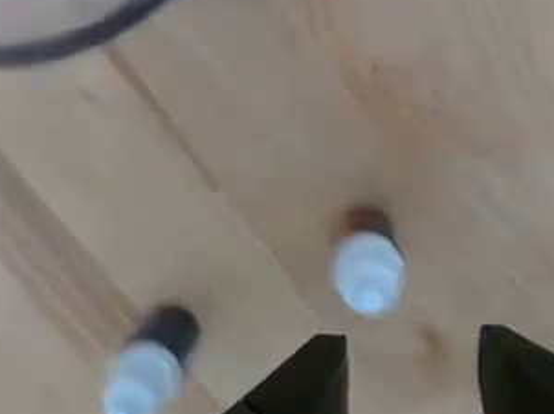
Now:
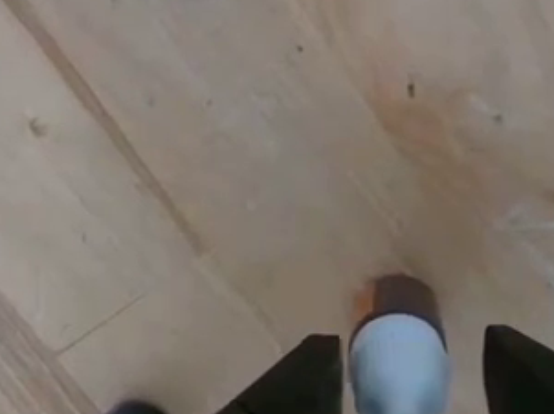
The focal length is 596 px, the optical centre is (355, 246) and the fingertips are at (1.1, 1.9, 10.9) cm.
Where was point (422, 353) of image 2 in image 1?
[383, 256]
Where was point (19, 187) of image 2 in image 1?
[74, 139]
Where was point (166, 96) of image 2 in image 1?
[191, 72]
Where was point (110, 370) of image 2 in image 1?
[147, 280]
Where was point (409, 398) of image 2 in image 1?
[373, 293]
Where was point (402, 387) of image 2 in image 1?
[368, 285]
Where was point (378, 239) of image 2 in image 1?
[350, 178]
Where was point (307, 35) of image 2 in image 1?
[300, 31]
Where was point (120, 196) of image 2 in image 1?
[153, 146]
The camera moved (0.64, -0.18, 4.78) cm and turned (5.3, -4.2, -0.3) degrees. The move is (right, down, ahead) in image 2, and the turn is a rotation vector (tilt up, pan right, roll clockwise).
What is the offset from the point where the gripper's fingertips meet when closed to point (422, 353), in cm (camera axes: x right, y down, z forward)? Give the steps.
Same point in image 1: (383, 256)
Lens distortion: small
Without the rotation = (383, 256) rotated by (-5.3, 4.2, 0.3) degrees = (427, 312)
Disparity in y = 312 - 353 = -41 px
Pixels from centre = 312 - 246 = 66 px
Depth = (focal length * move down - pixels from centre * move ahead) / disparity = (596 * (-0.18) - 66 * 4.78) / (-41) = (-107.28 - 315.48) / (-41) = -422.76 / (-41) = 10.3 cm
Right of the camera = (x - centre x) * depth / focal length = (422 - 355) * 10.3 / 596 = 1.2 cm
Down from the camera = (y - centre y) * depth / focal length = (353 - 246) * 10.3 / 596 = 1.8 cm
Offset = (right, down, depth) - fingertips = (1.2, 1.8, 10.3) - (1.1, 1.9, 10.9) = (0.1, -0.1, -0.6) cm
Between the fingers? yes
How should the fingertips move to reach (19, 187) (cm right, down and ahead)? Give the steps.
Same point in image 1: (74, 139)
Lens distortion: small
Without the rotation = (74, 139) rotated by (-5.3, 4.2, 0.3) degrees = (129, 196)
Disparity in x = 129 - 19 = 110 px
Pixels from centre = 129 - 355 = -226 px
Depth = (focal length * move right - pixels from centre * move ahead) / disparity = (596 * 0.64 - (-226) * 4.78) / 110 = (381.44 - (-1080.28)) / 110 = 1461.72 / 110 = 13.3 cm
Right of the camera = (x - centre x) * depth / focal length = (19 - 355) * 13.3 / 596 = -7.5 cm
Down from the camera = (y - centre y) * depth / focal length = (187 - 246) * 13.3 / 596 = -1.3 cm
Offset = (right, down, depth) - fingertips = (-7.5, -1.3, 13.3) - (1.1, 1.9, 10.9) = (-8.6, -3.2, 2.4) cm
Between the fingers? no
